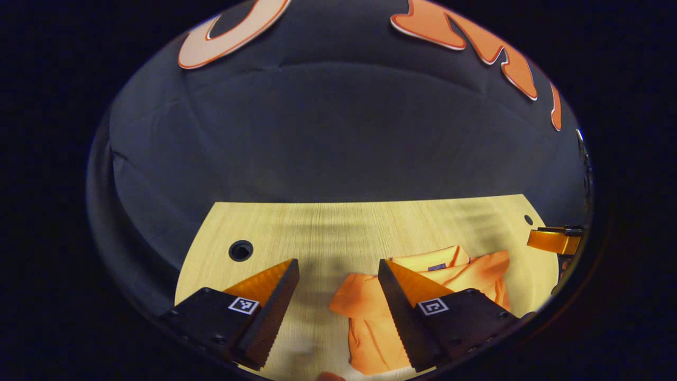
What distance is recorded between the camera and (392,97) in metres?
0.185

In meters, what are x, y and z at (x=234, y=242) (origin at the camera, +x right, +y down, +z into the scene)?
(-0.219, 0.116, 0.295)

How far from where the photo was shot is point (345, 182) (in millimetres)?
315

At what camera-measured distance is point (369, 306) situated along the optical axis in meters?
0.194

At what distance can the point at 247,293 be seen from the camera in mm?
76

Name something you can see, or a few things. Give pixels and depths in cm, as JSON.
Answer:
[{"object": "pale wooden worktop", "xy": [338, 227], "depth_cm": 33.7}]

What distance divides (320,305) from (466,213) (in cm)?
41.8

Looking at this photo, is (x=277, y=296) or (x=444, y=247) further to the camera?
(x=444, y=247)

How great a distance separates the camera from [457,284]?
19.5 cm

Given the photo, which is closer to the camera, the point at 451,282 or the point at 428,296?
the point at 428,296

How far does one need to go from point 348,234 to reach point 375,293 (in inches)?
5.62

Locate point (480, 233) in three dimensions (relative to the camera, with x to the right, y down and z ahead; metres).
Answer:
(0.349, 0.109, 0.295)

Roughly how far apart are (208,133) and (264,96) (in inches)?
5.17

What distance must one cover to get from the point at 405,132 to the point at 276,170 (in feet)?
0.755

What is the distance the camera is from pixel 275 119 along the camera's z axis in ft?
0.695

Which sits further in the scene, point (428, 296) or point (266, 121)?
point (266, 121)

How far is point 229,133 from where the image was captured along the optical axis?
220 millimetres

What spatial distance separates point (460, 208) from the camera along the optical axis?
36.6 centimetres
